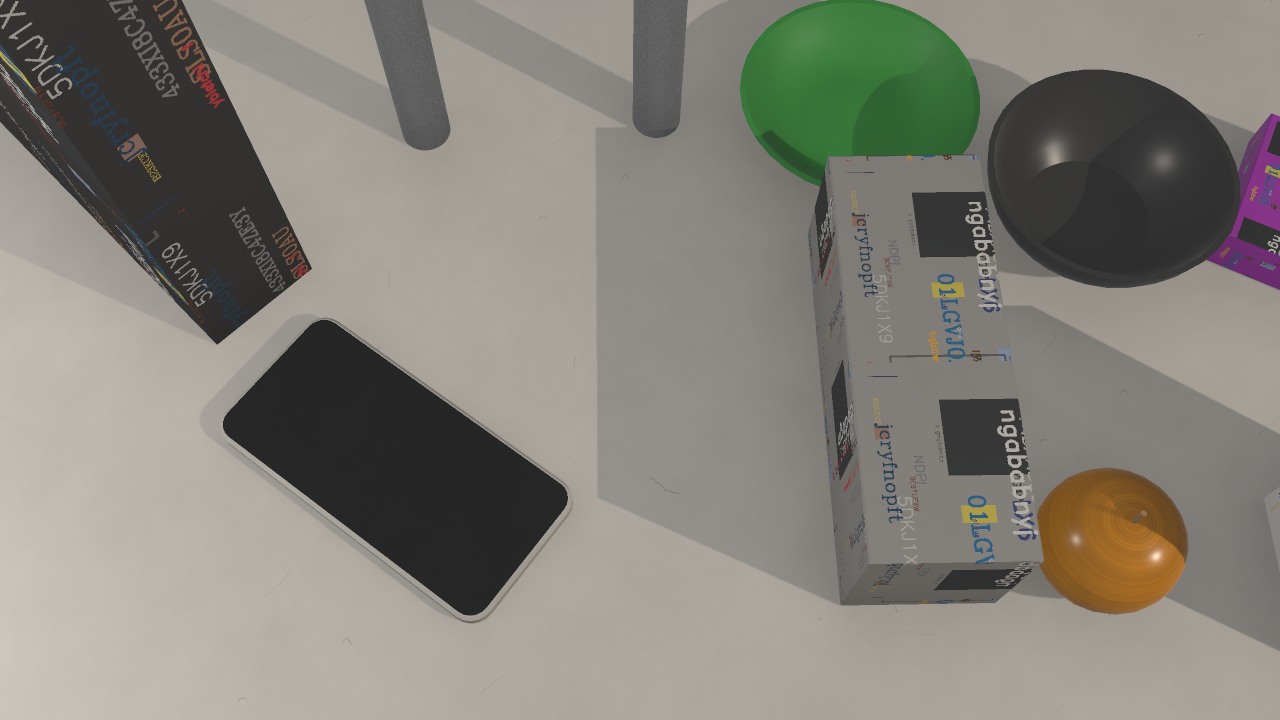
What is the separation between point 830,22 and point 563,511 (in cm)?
30.3

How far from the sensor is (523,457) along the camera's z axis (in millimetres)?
561

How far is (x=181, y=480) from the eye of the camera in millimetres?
563

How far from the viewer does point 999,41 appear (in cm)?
67.3

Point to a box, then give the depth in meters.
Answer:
[918, 385], 0.508 meters

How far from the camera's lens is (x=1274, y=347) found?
1.958ft

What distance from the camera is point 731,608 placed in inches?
21.30

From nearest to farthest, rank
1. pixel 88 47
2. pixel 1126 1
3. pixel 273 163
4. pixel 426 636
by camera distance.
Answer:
pixel 88 47
pixel 426 636
pixel 273 163
pixel 1126 1

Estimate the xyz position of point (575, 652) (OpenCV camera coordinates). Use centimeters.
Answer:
(-2.8, 12.7, 53.2)

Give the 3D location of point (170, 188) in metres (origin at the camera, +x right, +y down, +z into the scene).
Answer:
(-0.189, -0.069, 0.491)

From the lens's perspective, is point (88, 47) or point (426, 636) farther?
point (426, 636)

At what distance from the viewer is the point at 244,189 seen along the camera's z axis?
52.7 centimetres

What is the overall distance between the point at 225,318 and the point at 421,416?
0.350 feet

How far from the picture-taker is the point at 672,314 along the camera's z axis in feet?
1.972

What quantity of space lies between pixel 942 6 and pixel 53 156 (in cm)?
46.4

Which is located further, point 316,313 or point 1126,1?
point 1126,1

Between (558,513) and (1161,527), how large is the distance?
10.04 inches

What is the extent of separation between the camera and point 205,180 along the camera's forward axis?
1.654 ft
